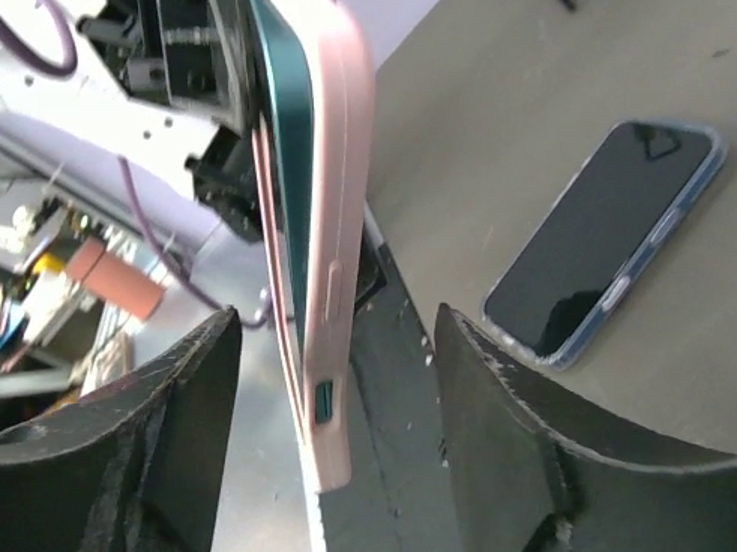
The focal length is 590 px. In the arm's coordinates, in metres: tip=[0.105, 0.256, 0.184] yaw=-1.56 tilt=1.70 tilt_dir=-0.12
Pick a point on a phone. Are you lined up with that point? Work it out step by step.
Phone: pixel (632, 191)
Where the gripper would land if lowered straight down: (659, 533)
Gap right in the picture ≈ 0.060 m (measured parallel to the ground, though from here the point appears left of the landing spot)
Gap up in the picture ≈ 0.157 m
Picture right, in the arm's axes = (cos(yaw), sin(yaw)) = (cos(-1.56), sin(-1.56)) = (0.011, -1.000)
Picture up, in the arm's axes = (-sin(yaw), cos(yaw)) = (1.000, 0.011)
Move = gap right · picture right + gap up · picture up = 0.060 · (0.011, -1.000) + 0.157 · (1.000, 0.011) = (0.158, -0.058) m
Goal = tip + move = (0.105, 0.256) + (0.158, -0.058) = (0.263, 0.198) m
Length of the move = √(0.158² + (-0.058)²) = 0.168 m
Lined up (within 0.02 m)? 0.168 ≥ 0.02, so no
